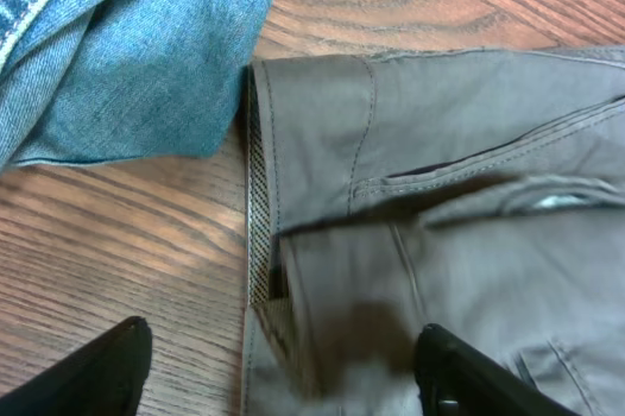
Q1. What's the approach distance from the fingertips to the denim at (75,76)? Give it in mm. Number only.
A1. 59

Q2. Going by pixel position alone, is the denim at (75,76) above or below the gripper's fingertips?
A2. above

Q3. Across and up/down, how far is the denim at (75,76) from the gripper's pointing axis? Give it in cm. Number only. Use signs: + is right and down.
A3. (-6.8, -5.4)

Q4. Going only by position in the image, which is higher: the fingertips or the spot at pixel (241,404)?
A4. the fingertips

